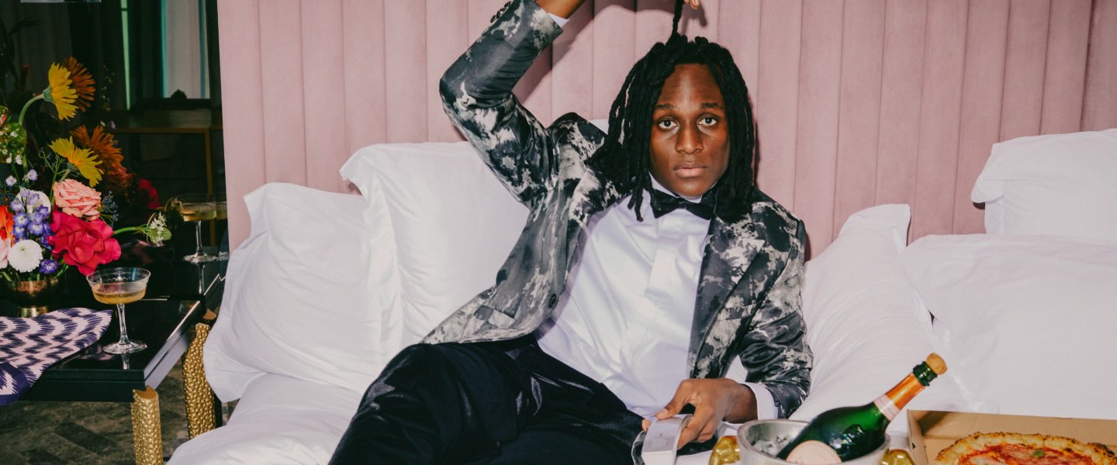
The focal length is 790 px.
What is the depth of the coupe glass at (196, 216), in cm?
199.7
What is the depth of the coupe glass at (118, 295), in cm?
153.5
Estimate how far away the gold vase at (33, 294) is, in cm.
168.8
